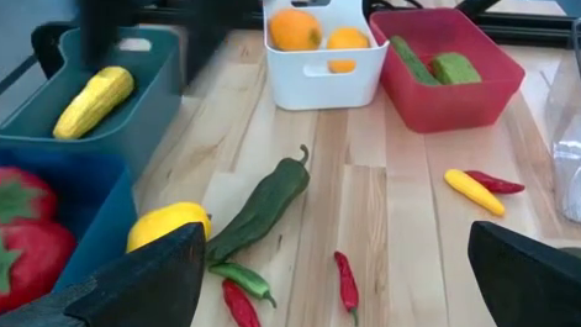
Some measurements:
> What distance is the surface at (79, 94) from the camera at (cm)? Leave out the unit.
45.9
> Give me the depth of the surface at (91, 253). Answer in cm. Leave out the unit.
28.4
> Depth comparison between the surface at (275, 48) and the surface at (447, 61): which is farther?
surface at (275, 48)
> How far off is the surface at (442, 172) from whoever took this picture (cm)? Leave out the unit.
40.8
> Taking depth into account, what's the distance between the surface at (418, 183) and the surface at (31, 68) (cm)? Leave out the unit.
249.2
